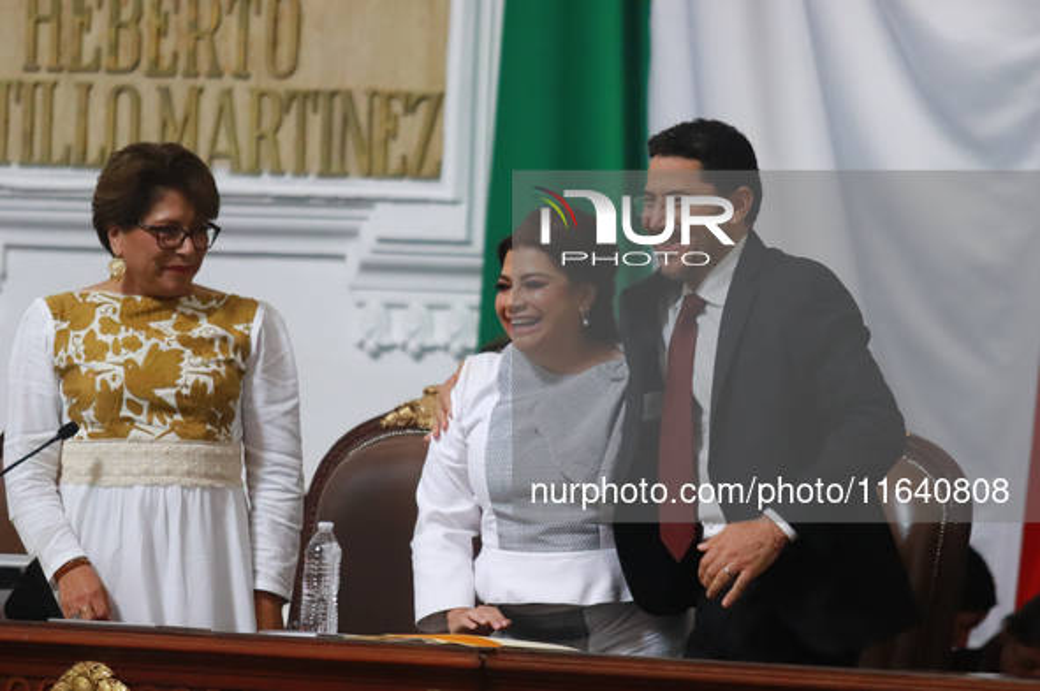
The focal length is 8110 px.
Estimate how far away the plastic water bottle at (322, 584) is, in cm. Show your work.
Endpoints: (325, 521), (317, 633)
Real span ~ 17.5 cm
Apparent span = sqrt((325 - 317)**2 + (633 - 521)**2) = 112 px
Distance from the camera = focal length * real span / apparent span = 8110 * 17.5 / 112 = 1267.2 cm
